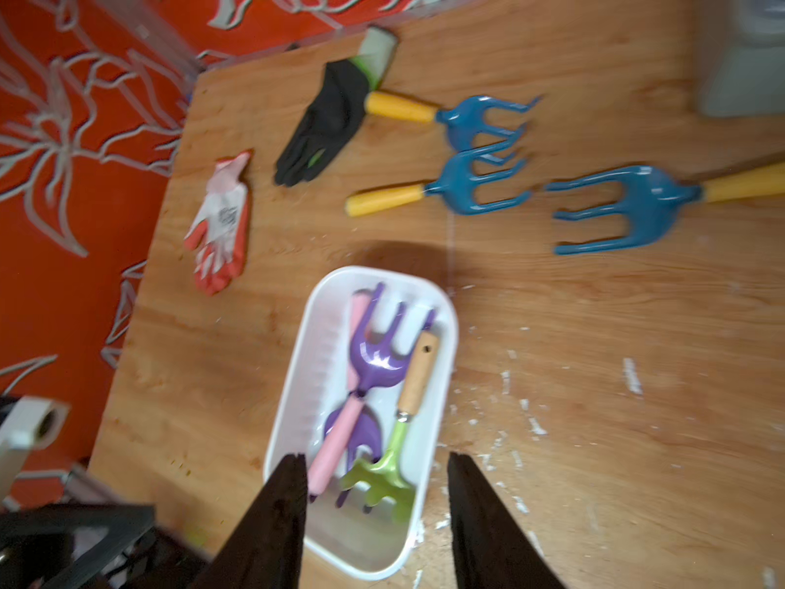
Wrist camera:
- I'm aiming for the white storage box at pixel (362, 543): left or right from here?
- In this image, the white storage box at pixel (362, 543) sits on the gripper's left.
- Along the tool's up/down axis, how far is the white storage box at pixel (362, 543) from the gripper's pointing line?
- The up/down move of the end effector in its own frame that lines it up with the white storage box at pixel (362, 543) is 243 mm down.
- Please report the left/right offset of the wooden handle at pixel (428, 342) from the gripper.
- To line the gripper up with the wooden handle at pixel (428, 342), it needs to move 42 mm right.
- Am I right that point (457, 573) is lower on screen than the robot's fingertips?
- Yes.
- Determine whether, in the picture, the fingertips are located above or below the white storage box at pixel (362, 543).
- The fingertips appear above the white storage box at pixel (362, 543) in the picture.
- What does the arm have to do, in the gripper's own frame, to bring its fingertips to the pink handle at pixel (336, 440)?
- The fingertips will meet the pink handle at pixel (336, 440) after a gripper-frame move of 53 mm left, 203 mm down and 184 mm forward.
